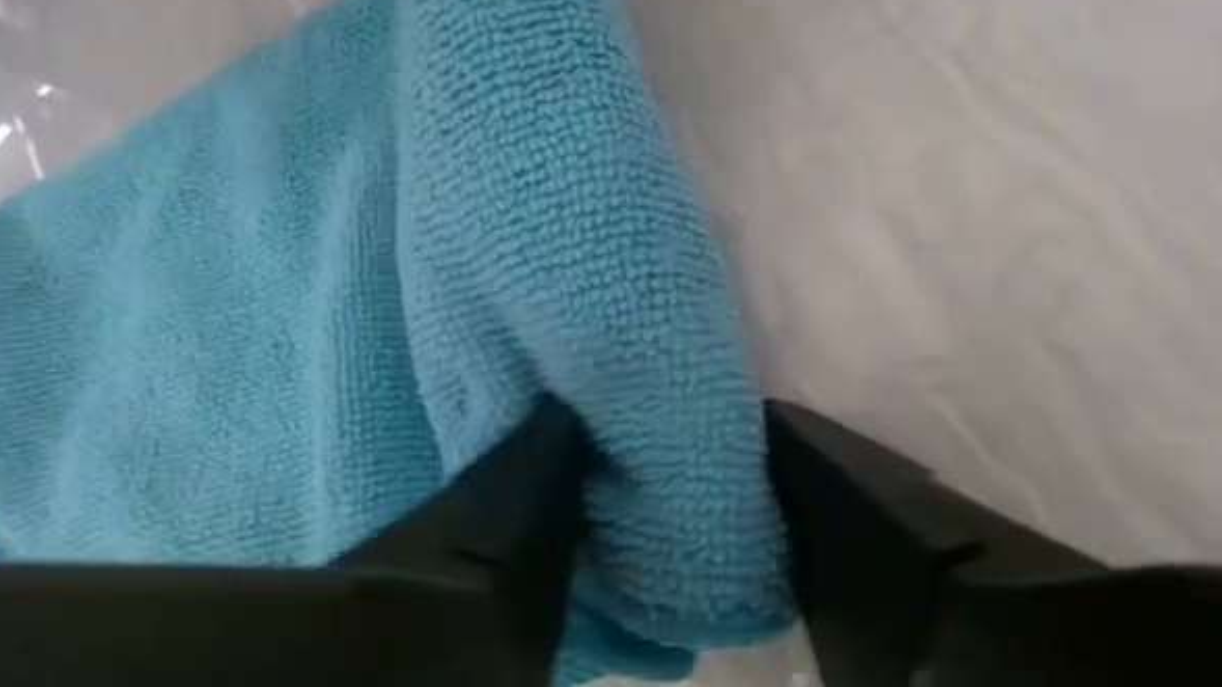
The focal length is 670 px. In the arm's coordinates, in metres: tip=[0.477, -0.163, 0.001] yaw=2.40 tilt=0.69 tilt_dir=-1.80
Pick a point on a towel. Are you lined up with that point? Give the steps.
Towel: at (488, 283)
Spot straight below the gripper: (677, 436)
Offset right in the picture ≈ -0.022 m
Offset up in the picture ≈ 0.022 m
Picture right, in the arm's axes = (cos(yaw), sin(yaw)) = (cos(2.40), sin(2.40)) = (-0.737, 0.675)
Picture up, in the arm's axes = (-sin(yaw), cos(yaw)) = (-0.675, -0.737)
Move = offset right × picture right + offset up × picture up = -0.022 × (-0.737, 0.675) + 0.022 × (-0.675, -0.737) = (0.001, -0.031) m
New position = tip + move = (0.477, -0.163) + (0.001, -0.031) = (0.478, -0.194) m
Length of the move = √(0.001² + (-0.031)²) = 0.031 m
Lined up (within 0.02 m)? 0.031 ≥ 0.02, so no
